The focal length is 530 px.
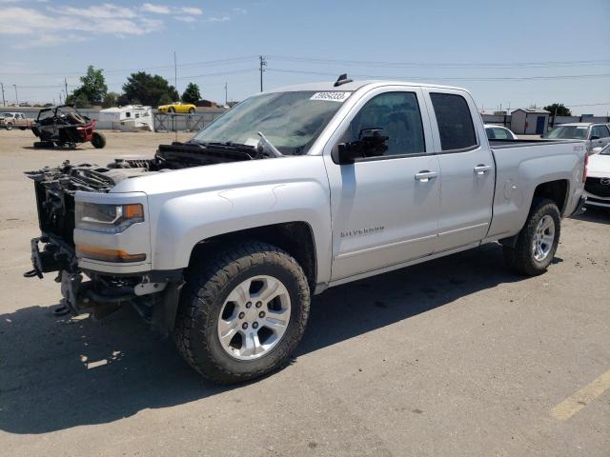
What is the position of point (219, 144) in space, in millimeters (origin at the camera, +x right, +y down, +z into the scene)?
(-696, -688, 4285)

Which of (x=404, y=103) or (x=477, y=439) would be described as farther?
(x=404, y=103)

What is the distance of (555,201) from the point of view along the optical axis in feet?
20.1

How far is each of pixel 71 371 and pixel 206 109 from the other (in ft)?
247

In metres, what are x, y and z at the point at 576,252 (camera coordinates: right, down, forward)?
(3.68, 0.33, 7.13)

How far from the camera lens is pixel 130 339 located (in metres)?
4.18

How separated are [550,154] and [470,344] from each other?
2682mm

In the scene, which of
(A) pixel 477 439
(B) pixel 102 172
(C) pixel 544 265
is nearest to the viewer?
(A) pixel 477 439

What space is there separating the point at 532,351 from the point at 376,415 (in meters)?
1.60

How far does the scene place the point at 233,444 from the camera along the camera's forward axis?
287 cm

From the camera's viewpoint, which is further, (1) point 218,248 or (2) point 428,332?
(2) point 428,332

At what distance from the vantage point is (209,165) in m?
3.60

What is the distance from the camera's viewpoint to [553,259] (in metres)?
6.73

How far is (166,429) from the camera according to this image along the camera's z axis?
9.80 feet

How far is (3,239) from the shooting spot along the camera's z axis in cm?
711

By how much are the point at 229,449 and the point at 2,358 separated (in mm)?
2099

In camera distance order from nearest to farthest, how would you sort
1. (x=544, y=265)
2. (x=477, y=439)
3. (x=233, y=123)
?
(x=477, y=439), (x=233, y=123), (x=544, y=265)

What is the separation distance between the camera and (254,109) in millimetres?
4648

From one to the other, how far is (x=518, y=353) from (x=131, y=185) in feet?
9.99

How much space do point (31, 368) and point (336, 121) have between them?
2.81 metres

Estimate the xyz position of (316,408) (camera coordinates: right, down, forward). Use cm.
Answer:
(7, 111, 322)

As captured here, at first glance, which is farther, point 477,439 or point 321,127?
point 321,127

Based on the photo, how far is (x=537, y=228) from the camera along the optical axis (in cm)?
570
